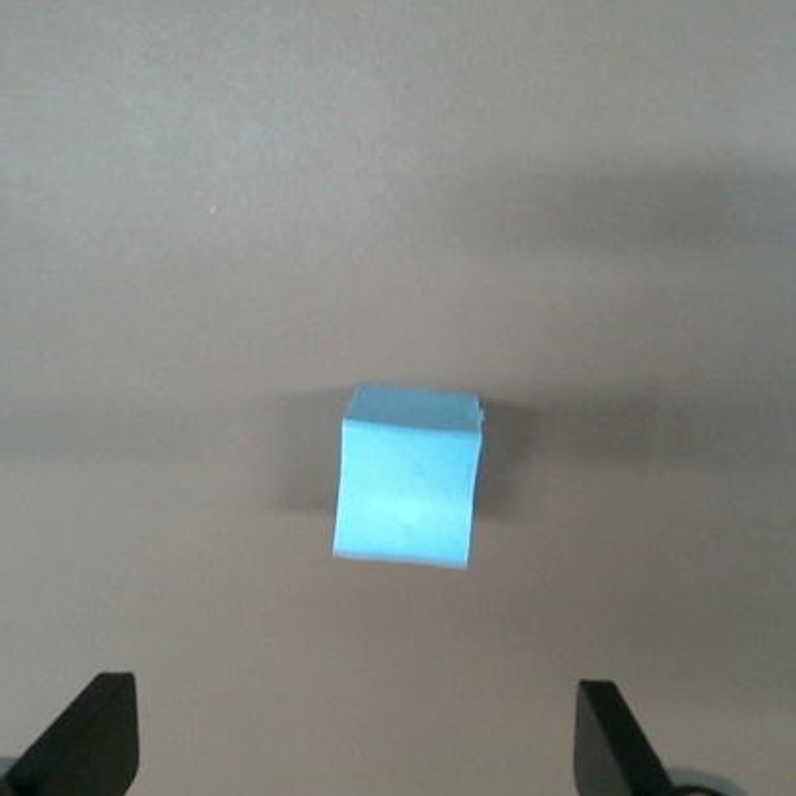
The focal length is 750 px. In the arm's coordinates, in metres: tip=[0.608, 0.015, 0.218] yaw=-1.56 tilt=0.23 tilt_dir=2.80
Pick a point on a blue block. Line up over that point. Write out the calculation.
Blue block: at (408, 483)
Spot straight below the gripper: (408, 477)
Offset right in the picture ≈ 0.000 m
Offset up in the picture ≈ -0.003 m
Picture right, in the arm's axes = (cos(yaw), sin(yaw)) = (cos(-1.56), sin(-1.56)) = (0.011, -1.000)
Picture up, in the arm's axes = (-sin(yaw), cos(yaw)) = (1.000, 0.011)
Move = offset right * picture right + offset up * picture up = 0.000 * (0.011, -1.000) + (-0.003) * (1.000, 0.011) = (-0.003, 0.000) m
Goal = tip + move = (0.608, 0.015) + (-0.003, 0.000) = (0.605, 0.015) m
Length of the move = sqrt((-0.003)^2 + 0.000^2) = 0.003 m
Lined up already (within 0.02 m)? 0.003 < 0.02, so yes
